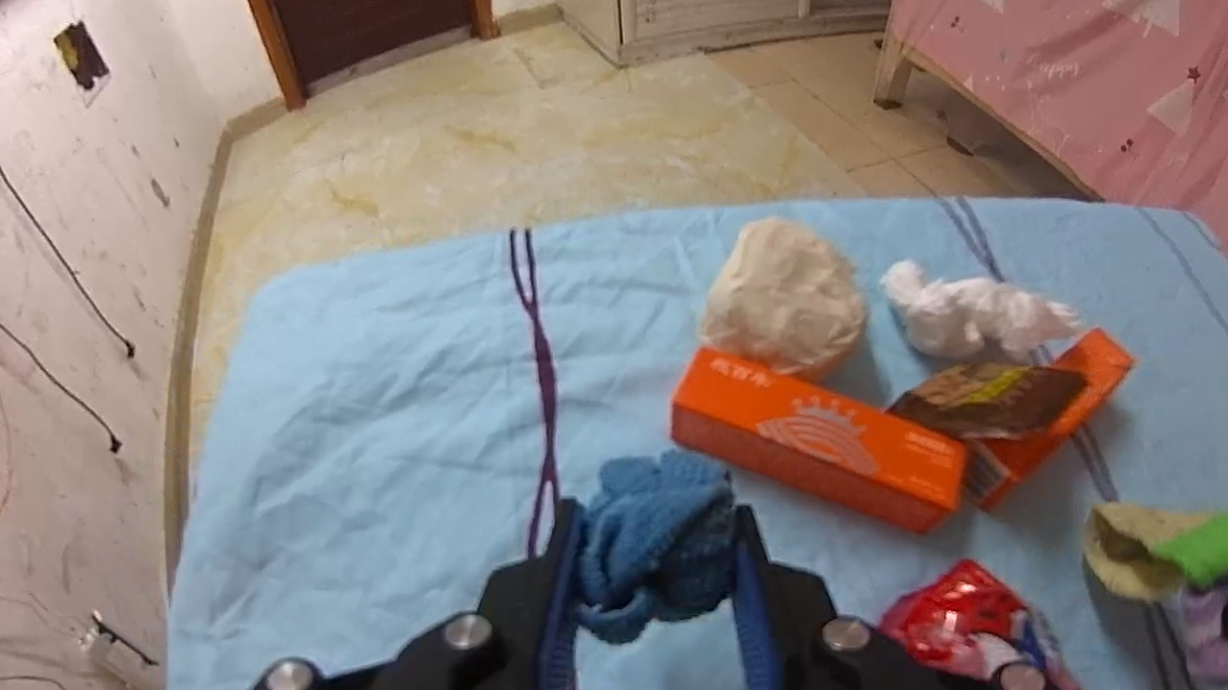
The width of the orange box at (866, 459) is 0.03 m.
